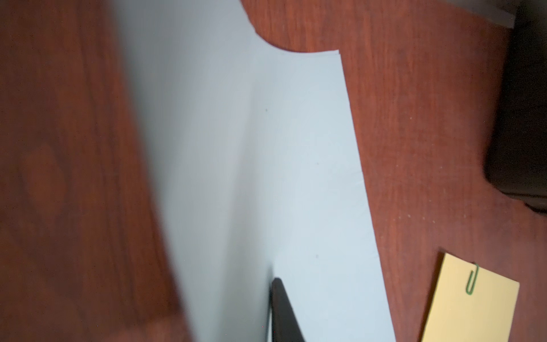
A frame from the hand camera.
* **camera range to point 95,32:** 3 in
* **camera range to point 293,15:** 5 in
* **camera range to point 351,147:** 5 in
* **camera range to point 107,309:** 3 in
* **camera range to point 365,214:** 5 in
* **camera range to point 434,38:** 6 in
